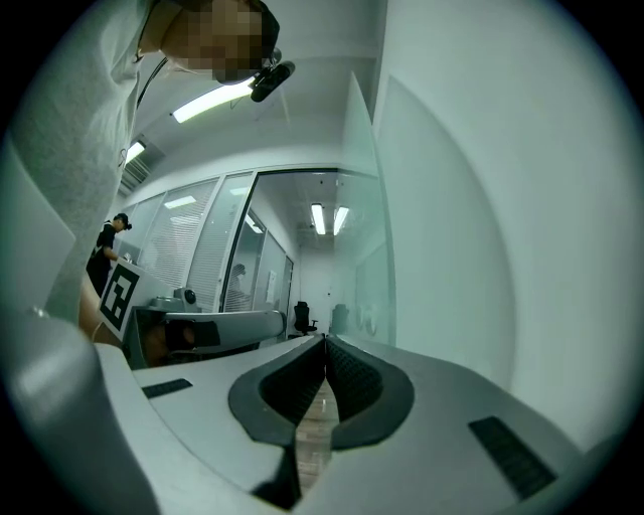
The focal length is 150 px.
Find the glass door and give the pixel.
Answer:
(366, 262)

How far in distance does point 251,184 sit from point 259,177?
0.446 feet

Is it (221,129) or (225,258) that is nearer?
(225,258)

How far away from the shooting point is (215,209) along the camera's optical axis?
4.169ft

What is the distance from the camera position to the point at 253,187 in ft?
4.366

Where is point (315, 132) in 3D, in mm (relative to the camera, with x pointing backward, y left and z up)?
(-1479, 91, 1460)

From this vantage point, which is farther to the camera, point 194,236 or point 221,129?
point 221,129

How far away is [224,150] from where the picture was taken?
1.571 meters

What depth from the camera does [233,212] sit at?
1230 millimetres

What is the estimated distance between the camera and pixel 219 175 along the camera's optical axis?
140.3cm

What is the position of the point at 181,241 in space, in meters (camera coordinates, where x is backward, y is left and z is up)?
(-1.206, 1.433, 0.156)

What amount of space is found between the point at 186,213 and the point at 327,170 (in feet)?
5.192

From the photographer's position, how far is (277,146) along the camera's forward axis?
1.451 m

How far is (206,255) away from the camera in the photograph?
1.123 metres

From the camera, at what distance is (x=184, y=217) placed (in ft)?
4.260

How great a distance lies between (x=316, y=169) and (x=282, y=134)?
0.857 metres

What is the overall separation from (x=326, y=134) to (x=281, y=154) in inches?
22.65

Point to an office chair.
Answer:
(300, 317)
